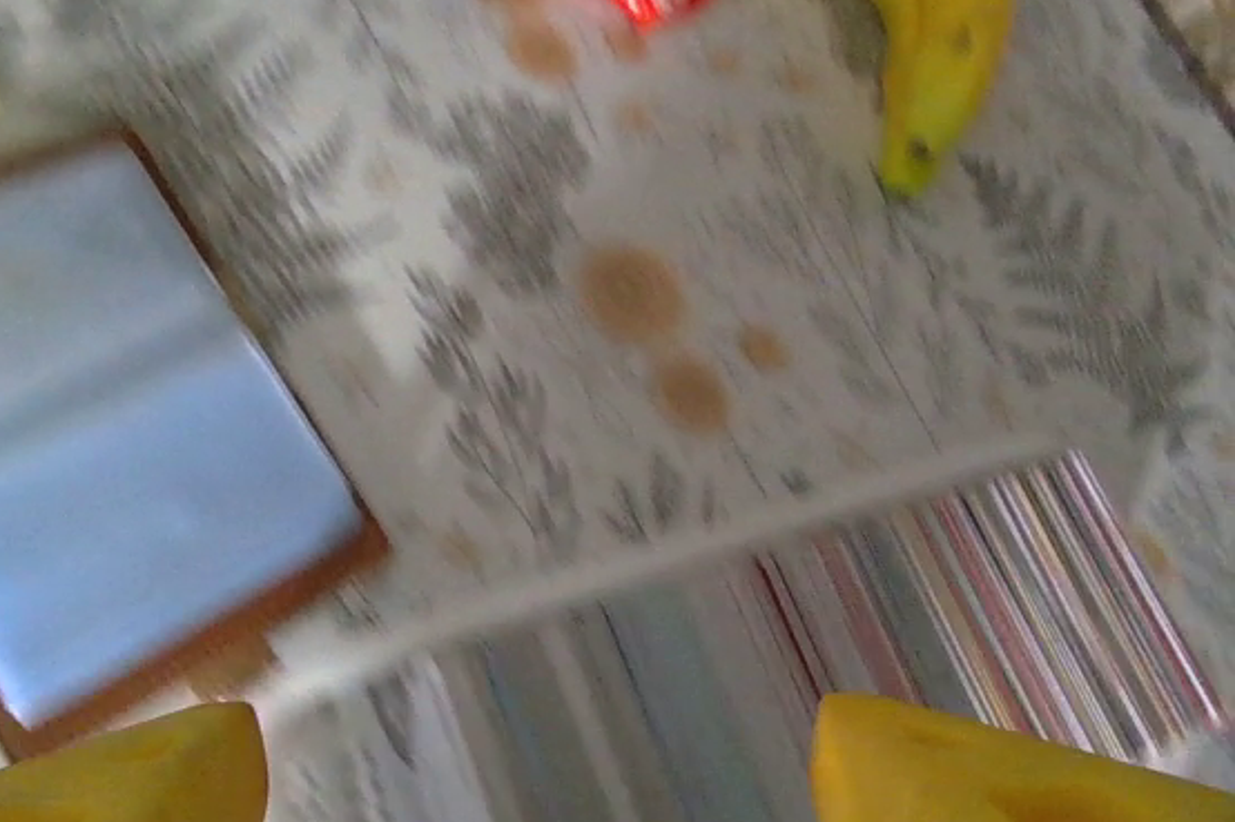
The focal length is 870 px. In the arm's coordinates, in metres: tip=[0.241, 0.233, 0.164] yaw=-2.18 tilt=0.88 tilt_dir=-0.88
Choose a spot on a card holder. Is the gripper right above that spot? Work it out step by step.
Card holder: pixel (112, 497)
Where the gripper would land: (354, 766)
Offset right in the image ≈ -0.067 m
Offset up in the image ≈ 0.065 m
Image right, in the arm's axes = (cos(yaw), sin(yaw)) = (cos(-2.18), sin(-2.18)) = (-0.572, -0.820)
Image up, in the arm's axes = (-sin(yaw), cos(yaw)) = (0.820, -0.572)
Move = offset right × image right + offset up × image up = -0.067 × (-0.572, -0.820) + 0.065 × (0.820, -0.572) = (0.092, 0.018) m
New position = tip + move = (0.241, 0.233) + (0.092, 0.018) = (0.333, 0.251) m
Length of the move = √(0.092² + 0.018²) = 0.094 m
Lined up (within 0.02 m)? 0.094 ≥ 0.02, so no
